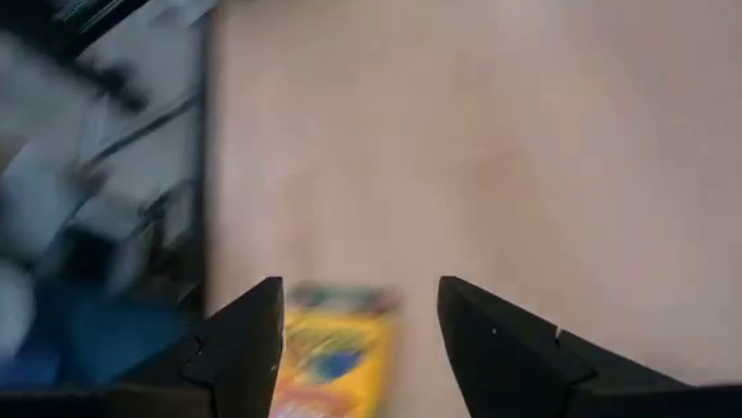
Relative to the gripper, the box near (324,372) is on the left.
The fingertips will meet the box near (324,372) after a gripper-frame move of 1.2 cm left, 10.2 cm down and 9.4 cm forward.
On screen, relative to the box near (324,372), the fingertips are higher.
